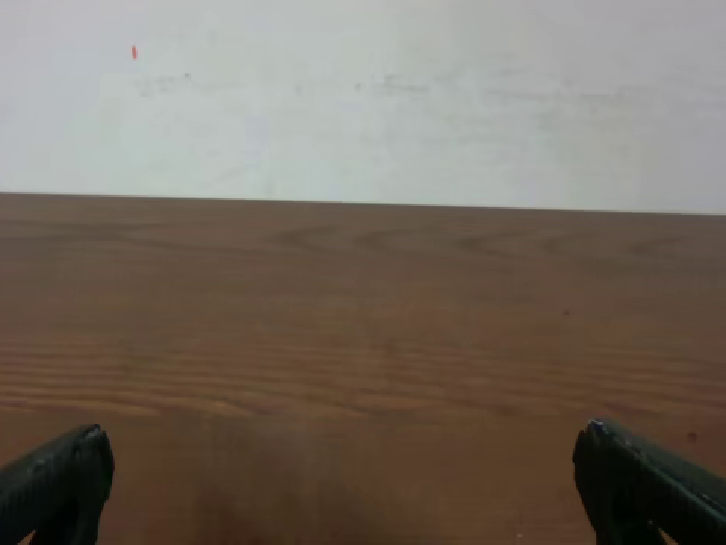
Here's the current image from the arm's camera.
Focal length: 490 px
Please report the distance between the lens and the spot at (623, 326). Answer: 427 millimetres
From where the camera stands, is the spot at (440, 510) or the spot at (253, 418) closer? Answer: The spot at (440, 510)
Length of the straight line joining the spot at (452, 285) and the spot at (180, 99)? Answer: 355 millimetres
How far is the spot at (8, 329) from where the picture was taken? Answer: 362 millimetres
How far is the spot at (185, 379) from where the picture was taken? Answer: 333 millimetres
